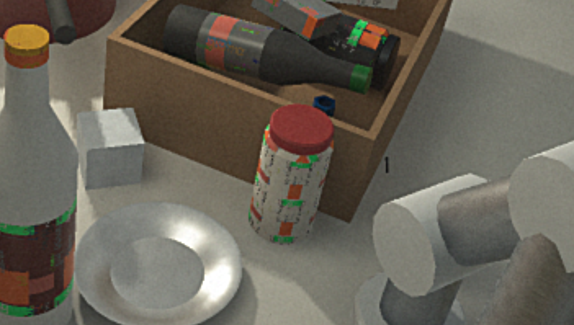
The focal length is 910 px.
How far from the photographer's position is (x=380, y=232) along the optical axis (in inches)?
31.35

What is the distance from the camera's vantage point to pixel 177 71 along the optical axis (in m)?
0.949

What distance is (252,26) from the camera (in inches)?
39.30

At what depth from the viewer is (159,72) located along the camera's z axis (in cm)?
96.0

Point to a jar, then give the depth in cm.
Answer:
[291, 173], 87.6 cm

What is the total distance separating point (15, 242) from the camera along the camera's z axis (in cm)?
72.9

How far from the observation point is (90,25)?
114.6 cm

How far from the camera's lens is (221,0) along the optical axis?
4.060 feet

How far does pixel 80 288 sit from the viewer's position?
84.8 centimetres

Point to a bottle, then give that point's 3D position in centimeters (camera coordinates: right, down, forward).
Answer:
(255, 51), at (-3.4, -12.0, 98.4)
